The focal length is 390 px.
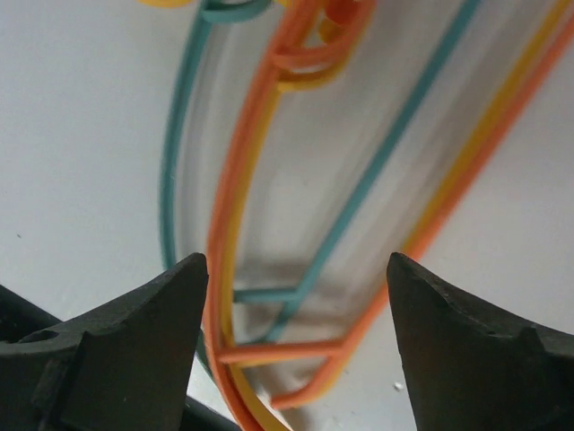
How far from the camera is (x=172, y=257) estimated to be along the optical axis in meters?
0.198

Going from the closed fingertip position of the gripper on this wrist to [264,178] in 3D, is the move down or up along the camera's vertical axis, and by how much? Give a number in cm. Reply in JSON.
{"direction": "up", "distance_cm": 3.5}

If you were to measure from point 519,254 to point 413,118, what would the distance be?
83mm

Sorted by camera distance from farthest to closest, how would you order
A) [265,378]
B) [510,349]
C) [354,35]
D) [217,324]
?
[265,378], [217,324], [354,35], [510,349]

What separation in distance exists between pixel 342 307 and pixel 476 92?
11.8cm

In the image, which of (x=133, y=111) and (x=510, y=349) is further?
(x=133, y=111)

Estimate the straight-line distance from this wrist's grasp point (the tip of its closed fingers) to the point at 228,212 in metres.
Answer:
0.043

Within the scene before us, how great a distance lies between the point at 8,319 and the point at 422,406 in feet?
0.727

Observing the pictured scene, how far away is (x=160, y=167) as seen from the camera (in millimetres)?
189

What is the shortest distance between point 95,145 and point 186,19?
0.074m

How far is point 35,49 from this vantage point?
183 mm

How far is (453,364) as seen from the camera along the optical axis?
0.276 feet

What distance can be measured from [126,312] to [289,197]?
0.108 m

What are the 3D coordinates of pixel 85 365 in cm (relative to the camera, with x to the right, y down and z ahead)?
(-3.3, 2.5, 6.4)

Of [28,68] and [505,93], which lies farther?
[28,68]

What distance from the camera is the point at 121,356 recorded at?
0.077m

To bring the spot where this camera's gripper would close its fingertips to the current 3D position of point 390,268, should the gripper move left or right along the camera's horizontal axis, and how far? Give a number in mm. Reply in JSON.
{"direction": "right", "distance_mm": 34}

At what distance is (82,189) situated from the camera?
0.196m

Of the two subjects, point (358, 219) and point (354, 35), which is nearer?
point (354, 35)

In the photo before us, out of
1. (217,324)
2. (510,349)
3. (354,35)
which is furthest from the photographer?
(217,324)

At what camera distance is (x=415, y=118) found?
6.74 inches

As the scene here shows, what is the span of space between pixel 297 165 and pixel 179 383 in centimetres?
10.5

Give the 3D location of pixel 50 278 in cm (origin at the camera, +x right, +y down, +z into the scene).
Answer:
(-12.5, 3.4, 20.9)

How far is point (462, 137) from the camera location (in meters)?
0.171

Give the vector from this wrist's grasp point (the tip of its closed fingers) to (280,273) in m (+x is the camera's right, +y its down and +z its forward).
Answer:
(-0.007, 0.012, 0.045)

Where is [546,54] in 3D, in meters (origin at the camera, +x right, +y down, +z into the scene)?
(0.111, -0.069, 0.159)

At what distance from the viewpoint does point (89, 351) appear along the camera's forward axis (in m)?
0.066
